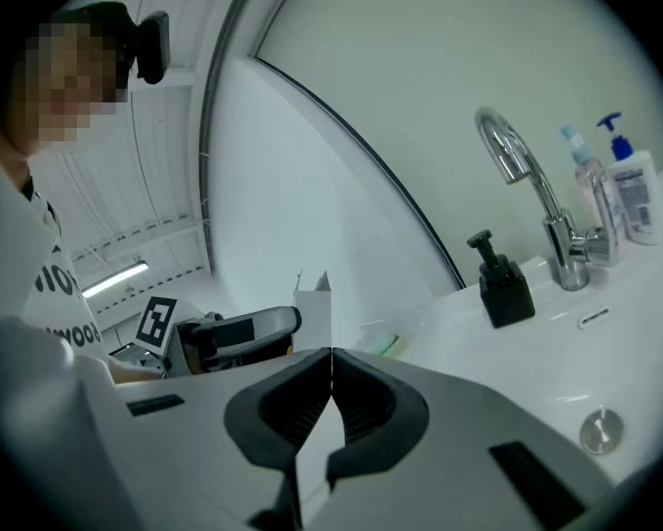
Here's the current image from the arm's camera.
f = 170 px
i need the depth for point <207, 282> Answer: The z-distance from the camera to point <207, 282> is 331.4 cm.
Distance from point <491, 272> to point <441, 148>? Answer: The segment joining point <441, 148> and point <491, 272> has a length of 36.9 cm.
What depth would a depth sensor at the camera report for point <386, 266>? Answer: The camera is separated from point <386, 266> by 40.1 cm.
Relative to the camera, is point <254, 267> nearer than point <441, 148>? Answer: no
Find the depth of point <491, 272>. Answer: Looking through the camera, point <491, 272> is about 18.2 cm away.
In this picture, how far from the camera is point <384, 273>? Answer: Measured from the camera, point <384, 273> is 41.4 cm away.
Give the depth of point <195, 197> relative to the camera. Answer: From the viewpoint of this photo, point <195, 197> is 163.7 cm away.
Any idea how far point <386, 266> is from point <254, 267>? Answer: Point <386, 266> and point <254, 267> sit about 101.9 cm from each other.
